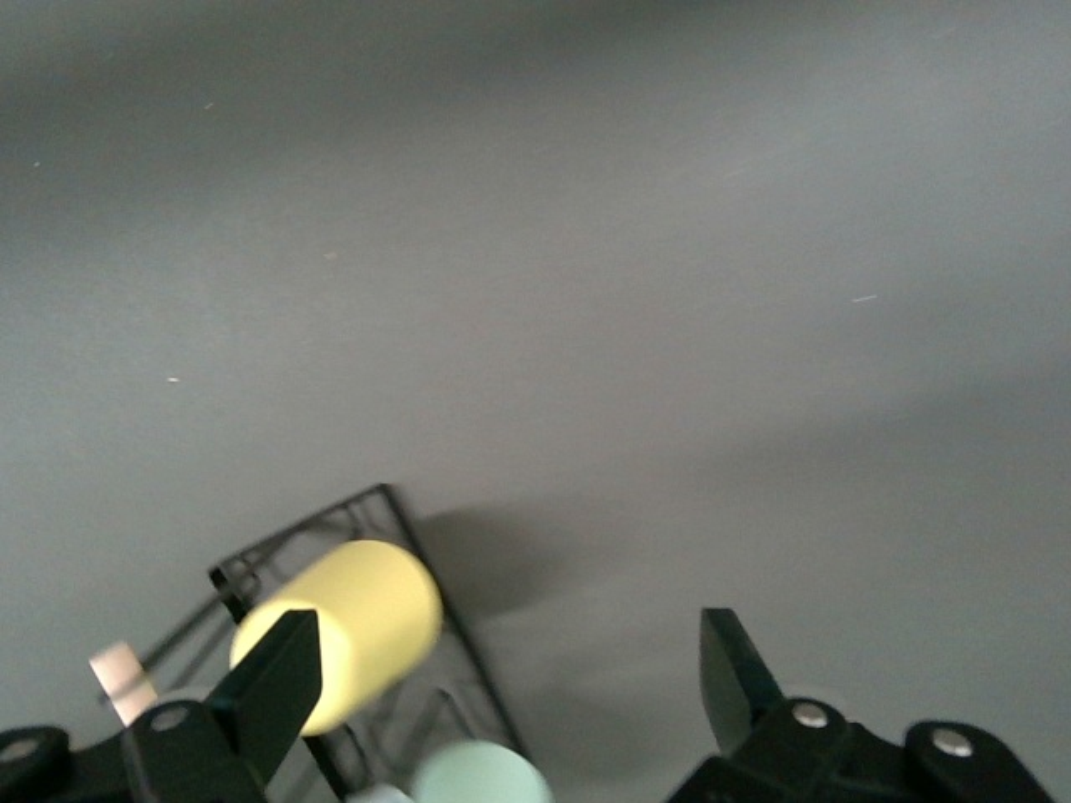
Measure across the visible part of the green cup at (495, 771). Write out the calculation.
Real span ≈ 6.8 cm
Edges: (419, 771), (538, 771)
Apparent span = 538 - 419 = 119 px
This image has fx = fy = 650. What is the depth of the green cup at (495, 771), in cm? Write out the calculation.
Distance from the camera = focal length * real span / apparent span = 650 * 6.8 / 119 = 37.1 cm
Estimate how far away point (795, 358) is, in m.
0.397
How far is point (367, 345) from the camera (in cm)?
40.4
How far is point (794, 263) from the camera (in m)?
0.387
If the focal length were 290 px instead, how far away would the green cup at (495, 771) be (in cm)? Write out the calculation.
Distance from the camera = focal length * real span / apparent span = 290 * 6.8 / 119 = 16.6 cm
